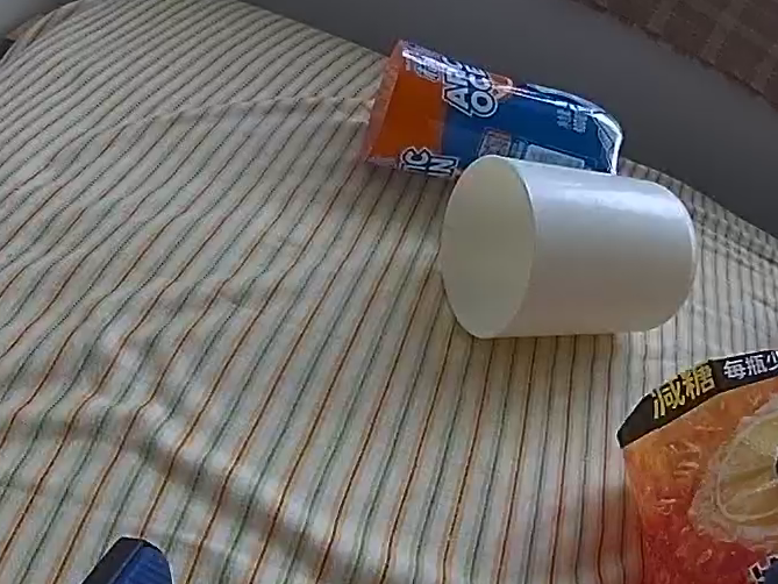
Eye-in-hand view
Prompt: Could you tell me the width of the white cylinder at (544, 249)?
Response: 0.066 metres

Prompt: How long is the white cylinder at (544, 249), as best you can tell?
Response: 0.109 metres

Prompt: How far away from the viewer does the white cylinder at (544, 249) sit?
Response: 0.255 metres

